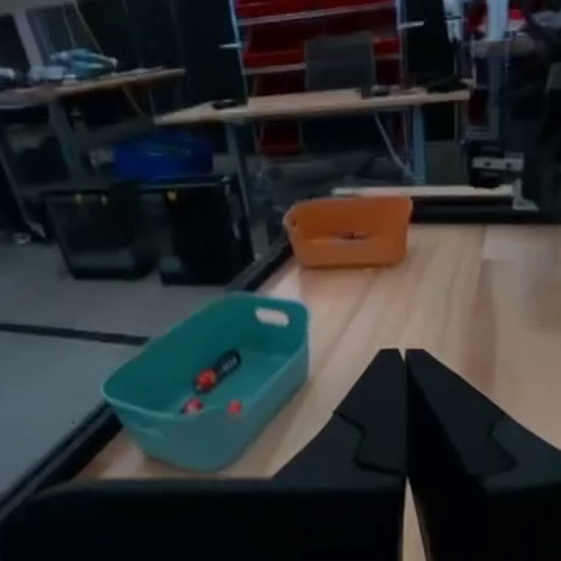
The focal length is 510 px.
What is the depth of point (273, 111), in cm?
286.4
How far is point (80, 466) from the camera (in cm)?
35.7
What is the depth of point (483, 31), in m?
2.460
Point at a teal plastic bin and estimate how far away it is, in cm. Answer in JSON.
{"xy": [253, 324], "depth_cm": 45.9}
